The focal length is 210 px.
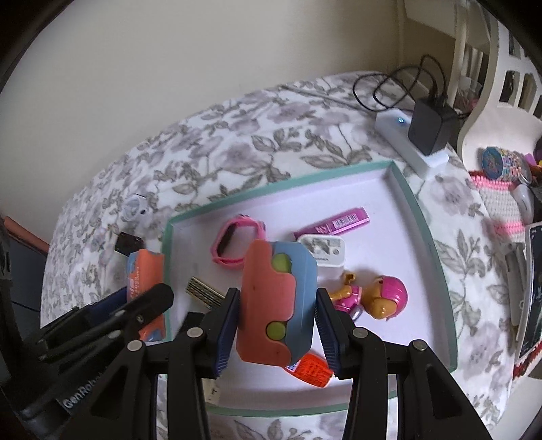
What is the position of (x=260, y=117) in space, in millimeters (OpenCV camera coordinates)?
(-26, -217, 329)

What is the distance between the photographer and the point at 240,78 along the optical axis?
36.4 centimetres

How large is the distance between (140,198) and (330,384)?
1.255ft

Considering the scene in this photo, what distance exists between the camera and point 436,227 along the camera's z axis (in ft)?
0.613

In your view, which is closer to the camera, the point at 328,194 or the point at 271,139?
the point at 328,194

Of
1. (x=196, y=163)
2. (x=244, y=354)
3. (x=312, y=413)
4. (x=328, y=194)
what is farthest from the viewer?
(x=196, y=163)

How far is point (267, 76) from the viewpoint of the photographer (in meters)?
0.366

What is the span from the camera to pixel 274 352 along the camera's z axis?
0.321ft

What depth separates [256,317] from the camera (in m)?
0.103

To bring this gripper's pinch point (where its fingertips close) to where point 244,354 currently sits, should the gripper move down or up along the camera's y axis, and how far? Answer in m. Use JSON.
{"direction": "down", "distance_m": 0.027}

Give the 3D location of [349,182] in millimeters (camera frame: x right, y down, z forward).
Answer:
(88, -66, 229)

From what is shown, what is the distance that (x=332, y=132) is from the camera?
273 mm

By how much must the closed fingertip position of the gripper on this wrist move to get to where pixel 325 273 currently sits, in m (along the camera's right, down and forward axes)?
(0.046, -0.004, 0.061)

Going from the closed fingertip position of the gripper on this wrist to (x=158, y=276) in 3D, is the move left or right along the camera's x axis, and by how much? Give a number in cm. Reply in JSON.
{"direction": "left", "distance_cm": 9.0}

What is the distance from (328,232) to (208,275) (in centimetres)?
14.4

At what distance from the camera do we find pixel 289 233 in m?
0.229

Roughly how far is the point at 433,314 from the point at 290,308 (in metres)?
0.164

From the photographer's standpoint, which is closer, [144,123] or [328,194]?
[328,194]

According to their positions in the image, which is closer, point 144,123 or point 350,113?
point 350,113

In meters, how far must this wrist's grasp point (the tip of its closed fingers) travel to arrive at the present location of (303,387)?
0.118

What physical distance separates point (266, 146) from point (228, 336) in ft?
0.906

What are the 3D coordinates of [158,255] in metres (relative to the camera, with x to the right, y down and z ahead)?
(-0.089, 0.013, 0.141)

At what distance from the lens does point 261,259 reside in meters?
0.112

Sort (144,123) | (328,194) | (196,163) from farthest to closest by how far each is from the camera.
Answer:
(144,123), (196,163), (328,194)

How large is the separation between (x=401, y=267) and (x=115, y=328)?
0.237 metres

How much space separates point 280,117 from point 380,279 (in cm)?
29.9

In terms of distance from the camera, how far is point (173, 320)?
0.710ft
